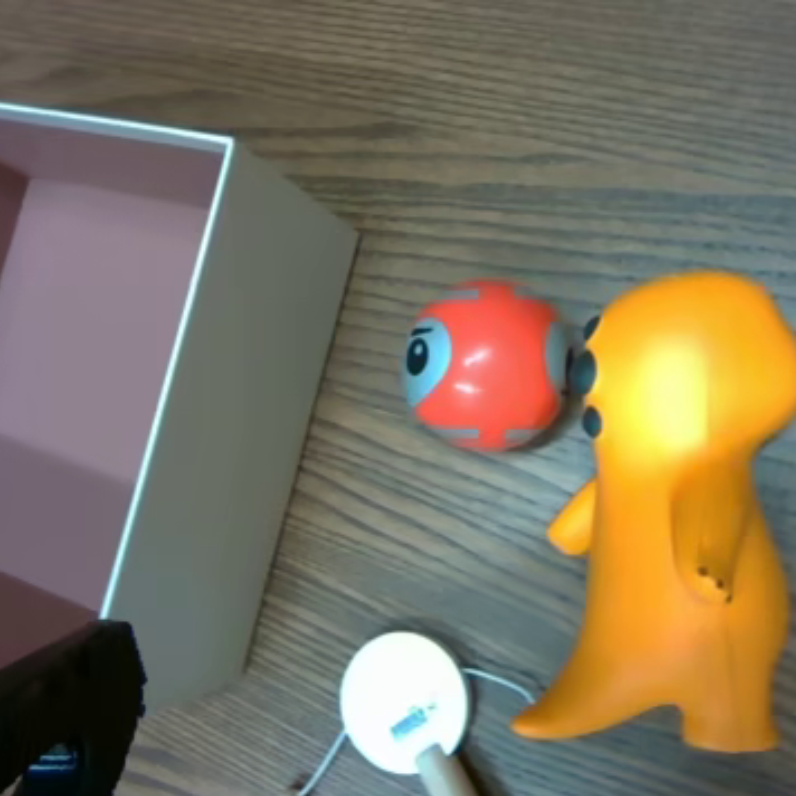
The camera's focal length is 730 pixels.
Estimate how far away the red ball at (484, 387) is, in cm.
23.9
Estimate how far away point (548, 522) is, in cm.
27.2
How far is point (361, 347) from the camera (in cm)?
30.2
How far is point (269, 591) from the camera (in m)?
0.30
